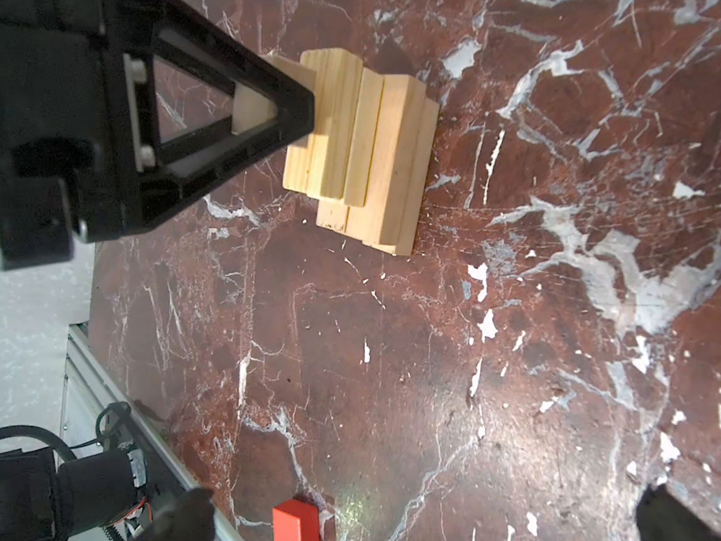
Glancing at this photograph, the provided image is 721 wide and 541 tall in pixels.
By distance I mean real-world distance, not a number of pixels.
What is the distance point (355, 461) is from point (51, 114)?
219mm

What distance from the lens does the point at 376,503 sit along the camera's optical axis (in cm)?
24.7

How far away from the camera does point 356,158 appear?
20.3 centimetres

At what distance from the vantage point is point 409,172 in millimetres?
210

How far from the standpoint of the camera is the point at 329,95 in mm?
189

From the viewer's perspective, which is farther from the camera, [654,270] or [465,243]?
[465,243]

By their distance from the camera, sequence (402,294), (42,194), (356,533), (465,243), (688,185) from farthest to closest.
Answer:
(356,533), (402,294), (465,243), (688,185), (42,194)

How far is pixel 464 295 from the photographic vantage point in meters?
0.20

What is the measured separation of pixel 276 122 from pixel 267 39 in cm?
20.8

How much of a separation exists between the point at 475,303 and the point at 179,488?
0.36 meters

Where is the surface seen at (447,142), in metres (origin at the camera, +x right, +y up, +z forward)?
(0.045, 0.061, 0.212)

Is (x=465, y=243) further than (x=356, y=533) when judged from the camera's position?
No

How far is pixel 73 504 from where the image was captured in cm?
42.5

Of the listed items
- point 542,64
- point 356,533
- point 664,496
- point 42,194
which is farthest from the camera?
point 356,533

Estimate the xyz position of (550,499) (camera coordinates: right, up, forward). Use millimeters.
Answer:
(82, -92, 172)

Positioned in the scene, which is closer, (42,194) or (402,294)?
(42,194)

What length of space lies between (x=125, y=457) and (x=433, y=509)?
37.4 centimetres

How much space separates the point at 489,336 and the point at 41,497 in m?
0.41

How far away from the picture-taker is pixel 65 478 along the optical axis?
430mm

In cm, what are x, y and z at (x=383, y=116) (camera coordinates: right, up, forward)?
(1.2, 6.9, 20.5)

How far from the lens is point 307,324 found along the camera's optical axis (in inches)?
11.64

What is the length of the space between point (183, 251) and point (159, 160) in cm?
32.0

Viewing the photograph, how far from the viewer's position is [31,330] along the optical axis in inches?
26.99
